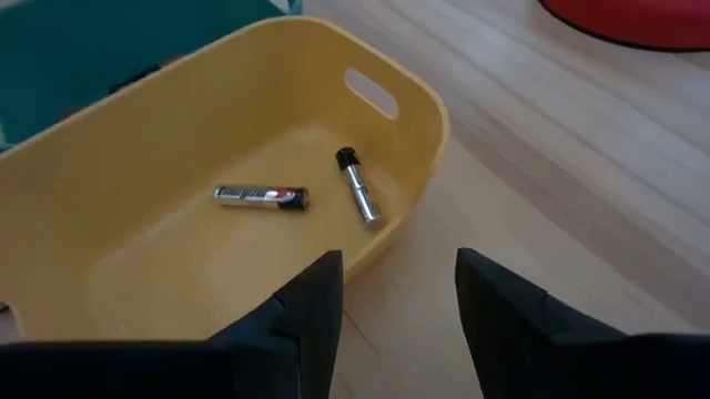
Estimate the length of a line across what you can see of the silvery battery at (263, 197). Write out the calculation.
Real span ≈ 4.5 cm
Opposite edges: (214, 195), (307, 199)
Apparent span = √((307 − 214)² + (199 − 195)²) = 93 px
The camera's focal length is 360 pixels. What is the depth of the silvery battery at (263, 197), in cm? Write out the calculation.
Distance = focal length × real span ÷ apparent span = 360 × 4.5 ÷ 93 = 17.4 cm
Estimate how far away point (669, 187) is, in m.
0.166
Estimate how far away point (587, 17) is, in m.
0.223
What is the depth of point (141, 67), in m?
0.222
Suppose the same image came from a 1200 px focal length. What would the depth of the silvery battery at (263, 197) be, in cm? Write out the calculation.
Distance = focal length × real span ÷ apparent span = 1200 × 4.5 ÷ 93 = 58.1 cm
